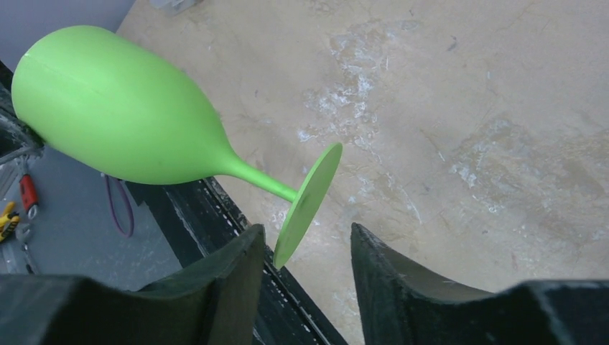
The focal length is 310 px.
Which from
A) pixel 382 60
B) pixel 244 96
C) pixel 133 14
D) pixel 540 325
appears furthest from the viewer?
pixel 133 14

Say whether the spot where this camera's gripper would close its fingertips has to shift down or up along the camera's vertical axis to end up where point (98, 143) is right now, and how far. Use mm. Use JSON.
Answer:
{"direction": "up", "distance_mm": 44}

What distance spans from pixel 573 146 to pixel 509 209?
0.265ft

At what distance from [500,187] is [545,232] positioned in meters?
0.06

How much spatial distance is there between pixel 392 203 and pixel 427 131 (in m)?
0.09

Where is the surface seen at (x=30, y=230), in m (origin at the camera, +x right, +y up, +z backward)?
(-0.640, -0.122, -0.704)

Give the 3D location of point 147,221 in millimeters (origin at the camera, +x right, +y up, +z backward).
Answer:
(-280, -77, -533)

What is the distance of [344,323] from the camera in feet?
1.17

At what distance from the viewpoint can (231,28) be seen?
1.698 feet

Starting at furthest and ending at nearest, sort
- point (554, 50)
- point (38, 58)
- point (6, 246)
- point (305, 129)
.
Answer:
point (6, 246) → point (305, 129) → point (554, 50) → point (38, 58)

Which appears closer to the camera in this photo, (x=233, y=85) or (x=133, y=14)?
(x=233, y=85)

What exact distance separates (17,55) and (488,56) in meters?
0.84

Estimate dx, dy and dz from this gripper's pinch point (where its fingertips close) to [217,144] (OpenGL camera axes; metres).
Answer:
(-0.050, 0.044, -0.026)

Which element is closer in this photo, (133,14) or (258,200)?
(258,200)

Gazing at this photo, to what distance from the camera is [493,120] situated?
0.32 meters

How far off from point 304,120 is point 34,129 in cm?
29.5

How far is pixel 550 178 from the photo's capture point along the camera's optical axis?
0.960 ft

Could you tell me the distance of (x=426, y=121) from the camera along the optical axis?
352mm

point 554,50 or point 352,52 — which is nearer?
point 554,50

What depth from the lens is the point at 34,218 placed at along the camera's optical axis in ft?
2.31

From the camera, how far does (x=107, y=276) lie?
1.831 ft

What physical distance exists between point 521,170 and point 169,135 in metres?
0.32

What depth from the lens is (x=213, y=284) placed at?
0.246 feet

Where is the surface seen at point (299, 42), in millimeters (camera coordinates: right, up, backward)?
(-15, 195, -450)

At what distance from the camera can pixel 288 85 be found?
446mm

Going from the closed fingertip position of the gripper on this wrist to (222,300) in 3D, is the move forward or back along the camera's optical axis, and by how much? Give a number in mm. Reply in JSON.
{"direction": "back", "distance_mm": 72}

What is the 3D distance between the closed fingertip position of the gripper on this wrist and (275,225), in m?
0.28
